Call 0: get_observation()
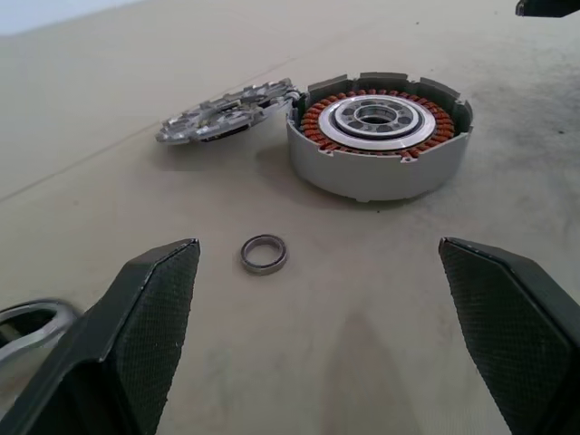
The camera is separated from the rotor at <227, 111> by twenty-two centimetres.
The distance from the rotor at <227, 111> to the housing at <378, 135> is nine centimetres.
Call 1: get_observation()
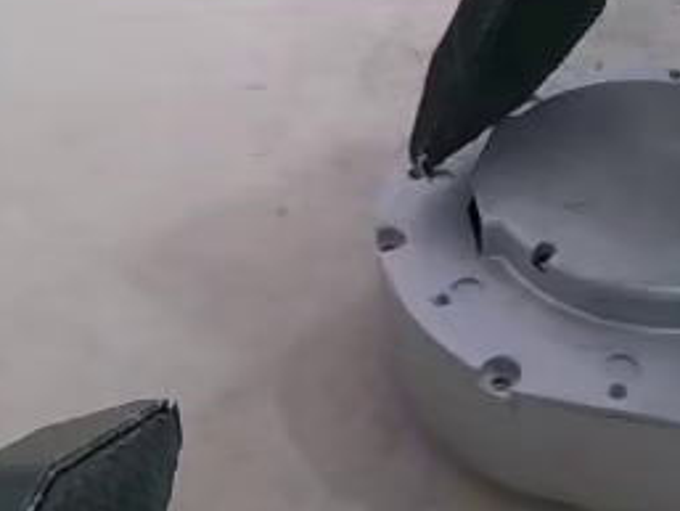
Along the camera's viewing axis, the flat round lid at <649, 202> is seventeen centimetres out.
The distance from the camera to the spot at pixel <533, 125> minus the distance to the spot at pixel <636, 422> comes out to four centimetres.
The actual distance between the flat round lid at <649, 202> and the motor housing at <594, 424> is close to four centimetres.
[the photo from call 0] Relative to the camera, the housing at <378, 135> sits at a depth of eighteen centimetres.
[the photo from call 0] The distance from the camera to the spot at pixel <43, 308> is thirteen centimetres.
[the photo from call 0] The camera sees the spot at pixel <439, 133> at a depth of eighteen centimetres.
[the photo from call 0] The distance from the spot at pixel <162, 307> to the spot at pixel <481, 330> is seven centimetres.
